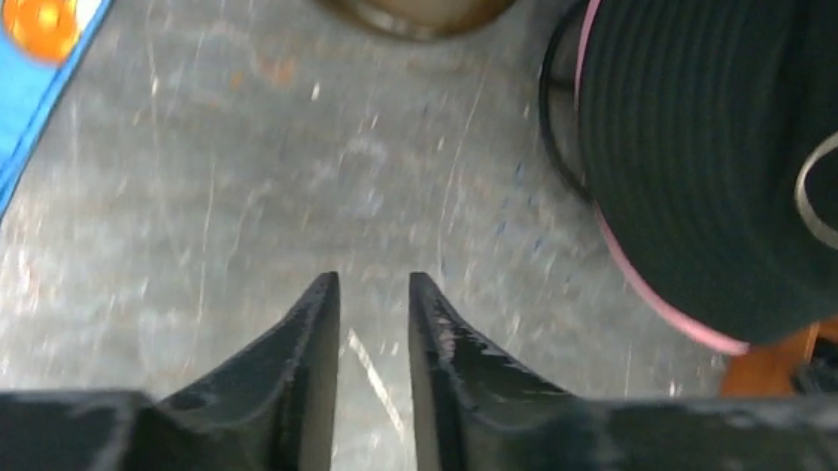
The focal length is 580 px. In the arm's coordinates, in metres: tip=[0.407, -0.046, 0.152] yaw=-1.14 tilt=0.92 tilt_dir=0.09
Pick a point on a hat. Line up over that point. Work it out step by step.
Hat: pixel (712, 78)
Going straight down, the gripper lands at: (260, 243)
Gap right in the picture ≈ 0.146 m
Gap up in the picture ≈ 0.065 m
Picture right, in the arm's axes = (cos(yaw), sin(yaw)) = (cos(-1.14), sin(-1.14)) = (0.418, -0.909)
Picture up, in the arm's axes = (-sin(yaw), cos(yaw)) = (0.909, 0.418)
Move = gap right × picture right + gap up × picture up = 0.146 × (0.418, -0.909) + 0.065 × (0.909, 0.418) = (0.120, -0.106) m
New position = tip + move = (0.407, -0.046) + (0.120, -0.106) = (0.527, -0.152) m
Length of the move = √(0.120² + (-0.106)²) = 0.160 m
Lined up already (within 0.02 m)? 0.160 ≥ 0.02, so no
